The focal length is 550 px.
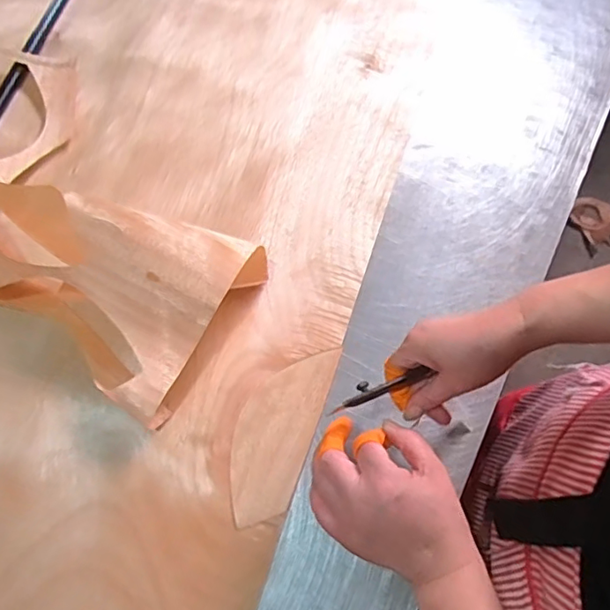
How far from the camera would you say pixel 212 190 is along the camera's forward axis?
59.7 centimetres

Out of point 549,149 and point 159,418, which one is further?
point 549,149

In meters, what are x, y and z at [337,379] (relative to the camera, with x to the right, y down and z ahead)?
(0.031, 0.072, 0.534)

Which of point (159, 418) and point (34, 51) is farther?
point (34, 51)

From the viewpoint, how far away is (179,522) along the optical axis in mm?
475

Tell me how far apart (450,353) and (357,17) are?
515mm

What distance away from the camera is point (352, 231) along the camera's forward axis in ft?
1.94

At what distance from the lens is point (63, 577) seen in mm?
457

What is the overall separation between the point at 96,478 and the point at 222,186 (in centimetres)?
31.8

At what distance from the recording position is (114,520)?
47.3 cm

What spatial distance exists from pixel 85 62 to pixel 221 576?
590 mm

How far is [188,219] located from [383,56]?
1.068 feet

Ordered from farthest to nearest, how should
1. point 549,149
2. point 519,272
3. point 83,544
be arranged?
point 549,149, point 519,272, point 83,544

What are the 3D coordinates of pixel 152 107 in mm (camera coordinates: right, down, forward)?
(-176, -228, 637)

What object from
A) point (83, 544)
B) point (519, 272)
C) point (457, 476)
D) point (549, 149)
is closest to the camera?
point (83, 544)

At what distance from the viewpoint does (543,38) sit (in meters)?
0.73

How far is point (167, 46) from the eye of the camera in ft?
2.25

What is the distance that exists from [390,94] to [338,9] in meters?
0.15

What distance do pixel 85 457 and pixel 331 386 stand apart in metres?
0.23

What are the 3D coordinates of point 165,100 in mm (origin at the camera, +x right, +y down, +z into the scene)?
(-162, -237, 641)

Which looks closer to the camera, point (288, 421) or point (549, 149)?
point (288, 421)

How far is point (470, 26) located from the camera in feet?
2.37

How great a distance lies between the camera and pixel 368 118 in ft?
2.14
